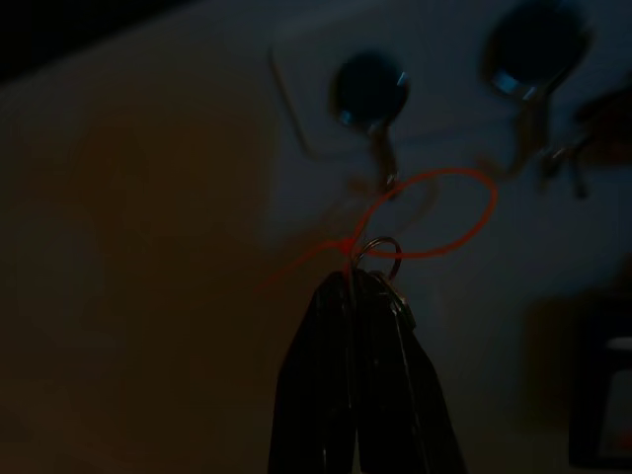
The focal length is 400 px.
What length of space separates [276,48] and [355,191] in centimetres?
4.9

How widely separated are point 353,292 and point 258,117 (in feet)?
0.210

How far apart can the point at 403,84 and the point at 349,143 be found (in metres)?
0.023

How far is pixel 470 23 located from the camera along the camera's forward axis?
0.097 m

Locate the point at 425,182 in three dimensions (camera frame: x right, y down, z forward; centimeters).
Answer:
(3.3, -1.7, 12.2)

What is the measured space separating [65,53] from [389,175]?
111 millimetres

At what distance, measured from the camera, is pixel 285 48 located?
0.111 meters

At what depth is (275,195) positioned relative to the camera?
0.137m

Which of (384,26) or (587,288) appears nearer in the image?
(384,26)

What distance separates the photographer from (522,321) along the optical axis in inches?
5.57

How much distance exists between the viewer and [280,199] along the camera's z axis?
0.138 m

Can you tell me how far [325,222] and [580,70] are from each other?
0.083 meters

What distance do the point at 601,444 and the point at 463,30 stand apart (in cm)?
15.5

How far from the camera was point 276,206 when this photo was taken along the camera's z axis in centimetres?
13.9

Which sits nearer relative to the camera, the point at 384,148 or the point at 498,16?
the point at 498,16

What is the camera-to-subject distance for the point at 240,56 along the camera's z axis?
115mm

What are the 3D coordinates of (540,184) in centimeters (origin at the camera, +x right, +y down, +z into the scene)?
(6.5, -1.6, 11.4)

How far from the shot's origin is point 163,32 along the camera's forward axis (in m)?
0.115

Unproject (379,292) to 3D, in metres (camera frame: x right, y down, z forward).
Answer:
(0.015, 0.013, 0.093)

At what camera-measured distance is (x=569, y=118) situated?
0.102 metres
